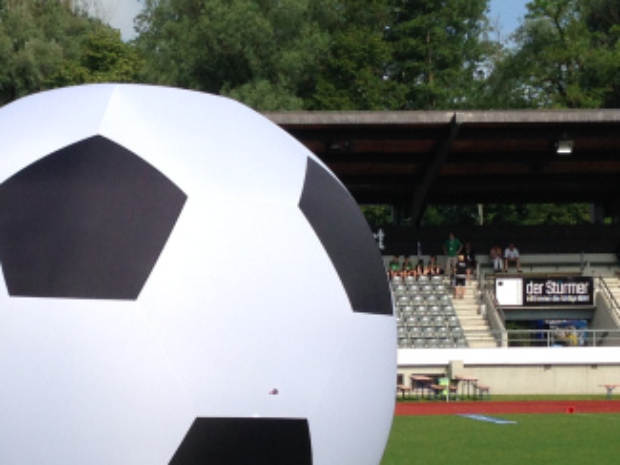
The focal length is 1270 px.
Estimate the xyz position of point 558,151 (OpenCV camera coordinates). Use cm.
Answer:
(711, -232, 3807)

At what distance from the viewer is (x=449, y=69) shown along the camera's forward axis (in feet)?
218

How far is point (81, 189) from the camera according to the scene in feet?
18.5

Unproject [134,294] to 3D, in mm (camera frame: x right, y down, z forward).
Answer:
(-753, 265, 5411)

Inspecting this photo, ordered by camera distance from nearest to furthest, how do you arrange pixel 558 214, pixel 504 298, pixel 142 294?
1. pixel 142 294
2. pixel 504 298
3. pixel 558 214

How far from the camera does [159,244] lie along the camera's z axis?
551cm

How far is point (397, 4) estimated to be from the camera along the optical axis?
2693 inches

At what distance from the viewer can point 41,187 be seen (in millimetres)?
5679

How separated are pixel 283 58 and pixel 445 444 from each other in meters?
44.5

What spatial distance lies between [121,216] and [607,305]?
113ft

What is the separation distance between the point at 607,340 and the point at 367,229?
104ft

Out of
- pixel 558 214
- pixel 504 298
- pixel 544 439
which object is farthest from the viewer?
pixel 558 214

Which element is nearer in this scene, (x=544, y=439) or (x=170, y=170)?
(x=170, y=170)

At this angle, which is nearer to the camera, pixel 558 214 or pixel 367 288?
pixel 367 288

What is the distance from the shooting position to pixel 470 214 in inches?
2568

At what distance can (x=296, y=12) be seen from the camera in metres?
62.4

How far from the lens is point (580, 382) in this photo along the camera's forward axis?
32965 mm

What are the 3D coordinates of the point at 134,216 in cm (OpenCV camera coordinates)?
(-77, -7, 556)

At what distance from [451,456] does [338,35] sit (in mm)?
48755

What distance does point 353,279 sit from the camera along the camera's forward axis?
6.18 meters

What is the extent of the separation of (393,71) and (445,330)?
105 feet

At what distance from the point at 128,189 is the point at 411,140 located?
3242 cm

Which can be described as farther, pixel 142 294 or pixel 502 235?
pixel 502 235
